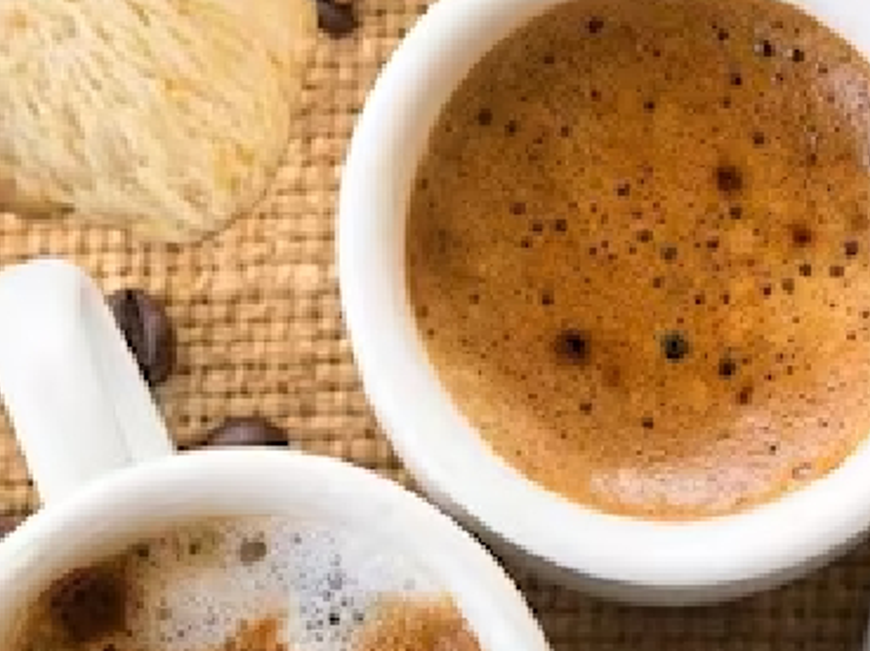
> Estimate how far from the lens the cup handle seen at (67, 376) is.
49.5 centimetres
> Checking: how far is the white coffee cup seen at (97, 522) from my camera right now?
49.9 centimetres
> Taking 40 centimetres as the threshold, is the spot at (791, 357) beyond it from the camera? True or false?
true
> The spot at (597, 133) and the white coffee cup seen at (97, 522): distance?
7.1 centimetres
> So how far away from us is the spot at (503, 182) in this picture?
51.6 centimetres
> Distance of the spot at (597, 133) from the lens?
51.7 centimetres
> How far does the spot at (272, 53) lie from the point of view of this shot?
52.4 centimetres
